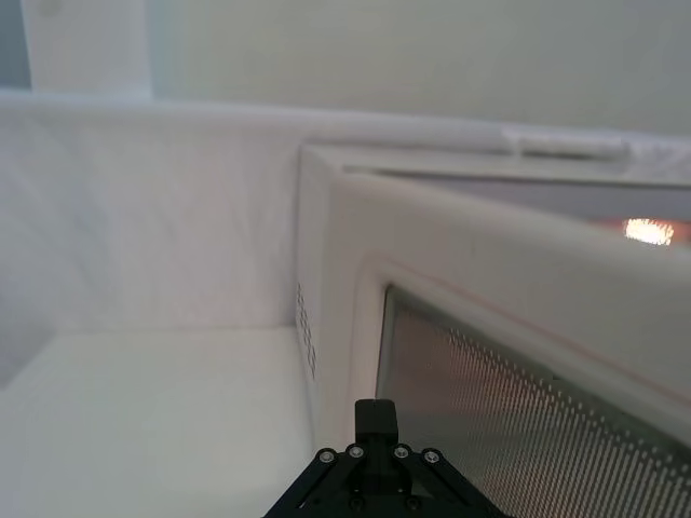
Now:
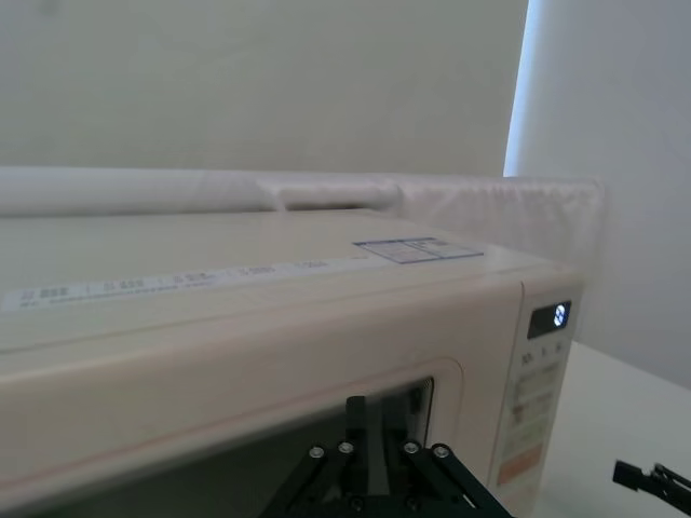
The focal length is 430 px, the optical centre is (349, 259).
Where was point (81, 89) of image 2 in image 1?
[375, 61]
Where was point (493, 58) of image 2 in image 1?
out of view
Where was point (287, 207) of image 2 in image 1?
[522, 153]
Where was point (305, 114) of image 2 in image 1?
[537, 79]
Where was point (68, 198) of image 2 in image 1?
[374, 135]
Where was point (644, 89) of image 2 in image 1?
out of view
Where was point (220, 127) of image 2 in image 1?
[466, 90]
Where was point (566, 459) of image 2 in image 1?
out of view
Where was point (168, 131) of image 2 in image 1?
[428, 92]
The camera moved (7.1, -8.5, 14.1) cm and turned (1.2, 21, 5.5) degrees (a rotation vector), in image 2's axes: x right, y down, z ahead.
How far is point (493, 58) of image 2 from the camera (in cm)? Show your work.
Same point in image 1: out of view, so can't triangulate
Estimated depth ≈ 84.1 cm
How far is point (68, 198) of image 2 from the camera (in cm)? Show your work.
Same point in image 1: (374, 135)
Lens distortion: small
Corrected for the turn = (374, 135) rotated by (-1.2, -21, -5.5) degrees = (200, 144)
Disparity in x = 200 − 68 = 132 px
Pixels from centre = 200 − 349 = -149 px
Depth = (focal length × move right − pixels from centre × move ahead) / disparity = (430 × 7.1 − (-149) × 14.1) / 132 = (3053 − (-2100.9)) / 132 = 5153.9 / 132 = 39.0 cm
